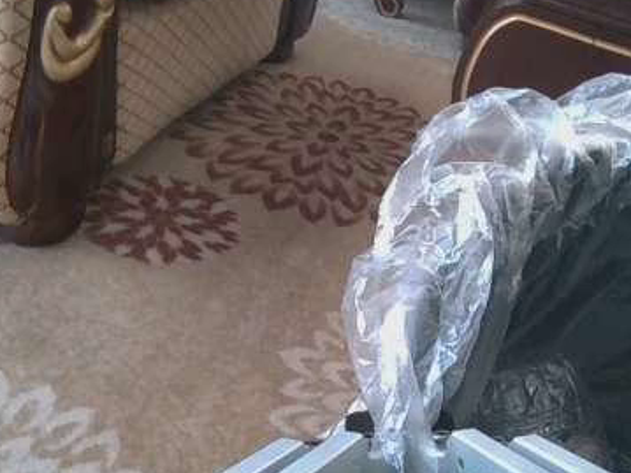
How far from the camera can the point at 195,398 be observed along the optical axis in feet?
2.421

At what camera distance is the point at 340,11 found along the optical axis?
78.37 inches

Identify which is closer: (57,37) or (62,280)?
(57,37)

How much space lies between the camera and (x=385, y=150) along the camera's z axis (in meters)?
1.317

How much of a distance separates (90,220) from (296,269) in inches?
11.21

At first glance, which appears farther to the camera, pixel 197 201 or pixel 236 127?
pixel 236 127

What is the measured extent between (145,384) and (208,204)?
0.369m

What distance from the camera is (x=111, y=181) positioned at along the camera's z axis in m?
1.043

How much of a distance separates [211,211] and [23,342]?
0.353m

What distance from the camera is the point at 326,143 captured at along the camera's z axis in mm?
1294

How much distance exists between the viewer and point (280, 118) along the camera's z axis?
1.336m

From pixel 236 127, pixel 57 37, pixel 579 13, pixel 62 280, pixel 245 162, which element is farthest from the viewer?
pixel 236 127

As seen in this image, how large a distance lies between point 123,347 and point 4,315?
0.135 meters

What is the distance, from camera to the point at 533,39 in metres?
0.695

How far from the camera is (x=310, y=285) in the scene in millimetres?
935

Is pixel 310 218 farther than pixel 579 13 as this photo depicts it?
Yes

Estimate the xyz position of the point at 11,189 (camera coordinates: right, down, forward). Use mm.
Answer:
(-335, -52, 789)

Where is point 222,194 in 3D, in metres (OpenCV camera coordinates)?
(-0.141, -0.064, 1.079)

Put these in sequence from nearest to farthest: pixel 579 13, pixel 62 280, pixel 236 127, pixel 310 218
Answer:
1. pixel 579 13
2. pixel 62 280
3. pixel 310 218
4. pixel 236 127

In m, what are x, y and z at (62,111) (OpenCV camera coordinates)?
(-0.278, -0.137, 0.787)

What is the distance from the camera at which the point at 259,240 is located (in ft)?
3.273

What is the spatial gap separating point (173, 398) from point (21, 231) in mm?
299

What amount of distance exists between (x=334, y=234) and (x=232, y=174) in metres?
0.204
